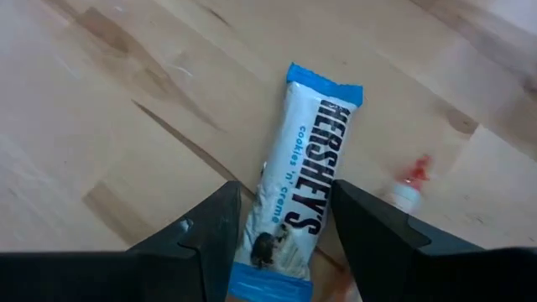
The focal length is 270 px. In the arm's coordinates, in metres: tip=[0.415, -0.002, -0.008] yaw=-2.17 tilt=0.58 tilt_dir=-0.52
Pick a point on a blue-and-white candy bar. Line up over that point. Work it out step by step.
Blue-and-white candy bar: pixel (306, 197)
Going straight down, the gripper lands at: (292, 195)
Error right in the picture ~ 0.005 m
Error up in the picture ~ 0.000 m
Picture right, in the arm's axes = (cos(yaw), sin(yaw)) = (cos(-2.17), sin(-2.17)) = (-0.564, -0.826)
Picture up, in the arm's axes = (-sin(yaw), cos(yaw)) = (0.826, -0.564)
Move = error right * picture right + error up * picture up = 0.005 * (-0.564, -0.826) + 0.000 * (0.826, -0.564) = (-0.003, -0.004) m
Target = tip + move = (0.415, -0.002) + (-0.003, -0.004) = (0.412, -0.006) m
Distance to move = sqrt((-0.003)**2 + (-0.004)**2) = 0.005 m
Lined up to begin with (within 0.02 m)? 0.005 < 0.02, so yes
